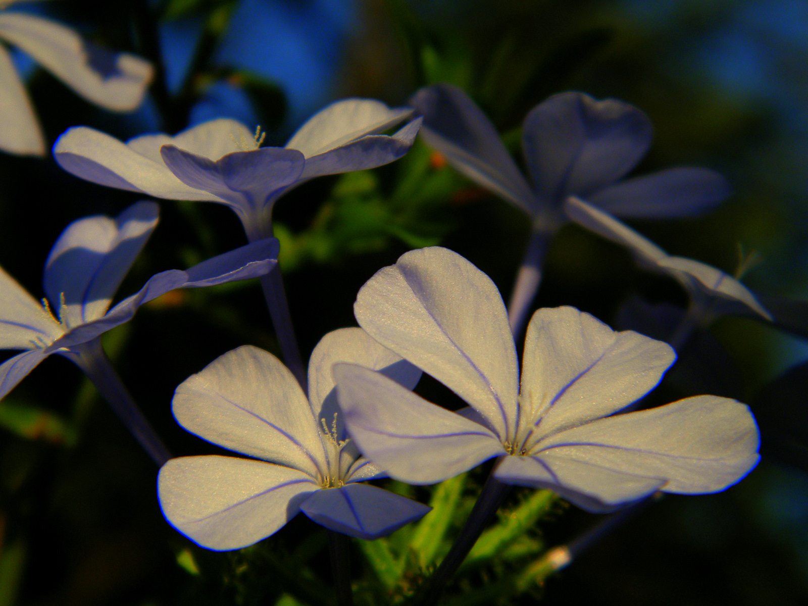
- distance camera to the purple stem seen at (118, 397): 0.07 m
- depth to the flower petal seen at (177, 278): 0.06 m
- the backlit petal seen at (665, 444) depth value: 0.06 m
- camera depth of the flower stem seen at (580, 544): 0.08 m
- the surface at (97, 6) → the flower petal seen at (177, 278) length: 0.06 m
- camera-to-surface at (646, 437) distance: 0.06 m
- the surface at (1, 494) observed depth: 0.09 m
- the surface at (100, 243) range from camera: 0.07 m
